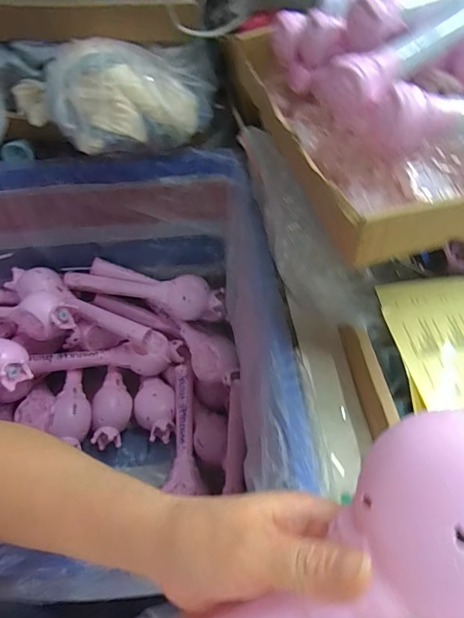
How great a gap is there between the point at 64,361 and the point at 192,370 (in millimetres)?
237

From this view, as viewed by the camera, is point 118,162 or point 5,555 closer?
point 5,555

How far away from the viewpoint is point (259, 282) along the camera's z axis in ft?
1.804

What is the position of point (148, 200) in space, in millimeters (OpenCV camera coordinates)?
(-148, -193, 774)

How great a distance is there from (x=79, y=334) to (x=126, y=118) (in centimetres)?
40.1

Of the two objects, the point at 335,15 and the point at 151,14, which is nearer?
the point at 335,15

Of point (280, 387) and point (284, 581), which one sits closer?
point (284, 581)

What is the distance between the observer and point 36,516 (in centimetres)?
28.0

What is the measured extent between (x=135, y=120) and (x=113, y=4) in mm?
151

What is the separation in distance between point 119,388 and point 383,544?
2.339 ft

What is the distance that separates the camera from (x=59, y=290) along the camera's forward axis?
81.9 centimetres

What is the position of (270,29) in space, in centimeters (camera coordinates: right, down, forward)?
(4.8, -34.9, 54.2)

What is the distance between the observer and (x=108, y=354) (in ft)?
2.725

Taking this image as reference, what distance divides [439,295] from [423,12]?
0.292 meters

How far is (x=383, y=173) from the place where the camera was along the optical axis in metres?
0.379

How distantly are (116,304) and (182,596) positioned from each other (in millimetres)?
691

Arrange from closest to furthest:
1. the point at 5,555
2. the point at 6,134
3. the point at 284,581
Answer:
the point at 284,581
the point at 5,555
the point at 6,134

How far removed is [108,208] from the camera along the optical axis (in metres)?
0.781

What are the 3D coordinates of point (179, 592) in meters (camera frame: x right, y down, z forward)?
(-0.028, 0.150, 0.230)

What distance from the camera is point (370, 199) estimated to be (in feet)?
1.252

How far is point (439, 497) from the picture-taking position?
0.171 metres

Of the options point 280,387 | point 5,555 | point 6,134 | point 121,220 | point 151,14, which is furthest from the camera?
point 121,220

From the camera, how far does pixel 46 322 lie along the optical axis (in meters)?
0.756
